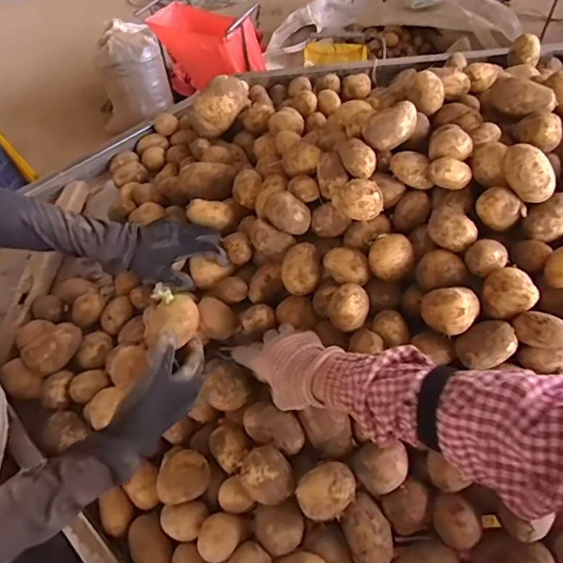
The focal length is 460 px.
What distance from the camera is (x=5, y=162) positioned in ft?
5.112

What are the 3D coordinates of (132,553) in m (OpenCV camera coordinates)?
(-0.167, 0.307, 0.571)

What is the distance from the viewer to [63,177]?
951 millimetres

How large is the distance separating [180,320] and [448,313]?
11.60 inches

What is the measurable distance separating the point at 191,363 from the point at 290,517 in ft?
0.673

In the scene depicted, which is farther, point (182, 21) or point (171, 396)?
point (182, 21)

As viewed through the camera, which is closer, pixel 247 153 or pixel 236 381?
pixel 236 381

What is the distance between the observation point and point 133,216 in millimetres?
829

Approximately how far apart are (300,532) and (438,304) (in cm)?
29.3

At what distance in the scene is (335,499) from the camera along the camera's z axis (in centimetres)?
51.4

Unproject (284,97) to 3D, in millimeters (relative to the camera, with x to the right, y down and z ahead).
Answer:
(6, -408, 992)

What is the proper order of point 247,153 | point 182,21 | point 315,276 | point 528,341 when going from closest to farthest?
point 528,341 < point 315,276 < point 247,153 < point 182,21

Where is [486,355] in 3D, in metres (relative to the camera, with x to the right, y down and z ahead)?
(0.222, 0.079, 0.493)

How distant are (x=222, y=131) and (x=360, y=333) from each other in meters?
0.541

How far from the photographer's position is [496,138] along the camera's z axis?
0.592 m

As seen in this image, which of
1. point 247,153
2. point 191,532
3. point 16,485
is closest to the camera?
point 16,485

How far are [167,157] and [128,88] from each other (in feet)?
4.421

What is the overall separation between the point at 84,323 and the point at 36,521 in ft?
1.247

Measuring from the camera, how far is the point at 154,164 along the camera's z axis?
97.0cm

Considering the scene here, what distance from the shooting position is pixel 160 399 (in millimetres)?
488

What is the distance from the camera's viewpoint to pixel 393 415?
428 mm

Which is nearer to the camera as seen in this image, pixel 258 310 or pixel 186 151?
pixel 258 310

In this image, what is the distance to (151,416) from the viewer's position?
47.7cm
